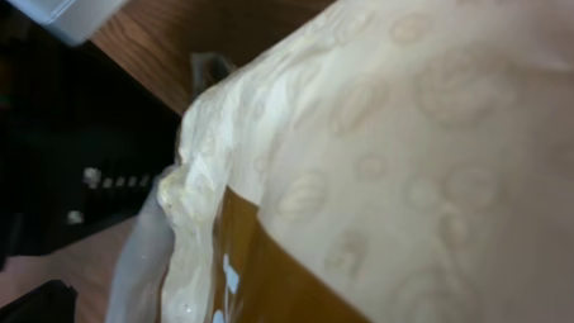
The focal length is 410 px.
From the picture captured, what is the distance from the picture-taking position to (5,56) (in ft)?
0.378

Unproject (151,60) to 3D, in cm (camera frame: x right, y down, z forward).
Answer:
(-8.4, -6.3, 25.3)

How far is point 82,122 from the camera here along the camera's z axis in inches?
5.26

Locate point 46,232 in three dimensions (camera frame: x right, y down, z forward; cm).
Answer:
(-8.2, 2.4, 13.8)

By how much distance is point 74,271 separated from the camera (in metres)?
0.297

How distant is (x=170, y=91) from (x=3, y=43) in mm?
122

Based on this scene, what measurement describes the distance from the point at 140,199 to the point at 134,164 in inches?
0.74

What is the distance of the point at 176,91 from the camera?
0.232m

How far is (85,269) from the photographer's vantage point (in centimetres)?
28.7

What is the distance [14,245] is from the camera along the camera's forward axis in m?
0.125

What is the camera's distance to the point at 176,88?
23.2 centimetres

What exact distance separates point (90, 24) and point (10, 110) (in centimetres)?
3.4

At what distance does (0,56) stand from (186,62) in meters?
0.120

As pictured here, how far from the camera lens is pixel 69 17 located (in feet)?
0.336

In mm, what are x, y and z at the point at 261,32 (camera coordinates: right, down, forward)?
(-12, -60, 191)

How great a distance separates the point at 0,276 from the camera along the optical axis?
40.7 cm
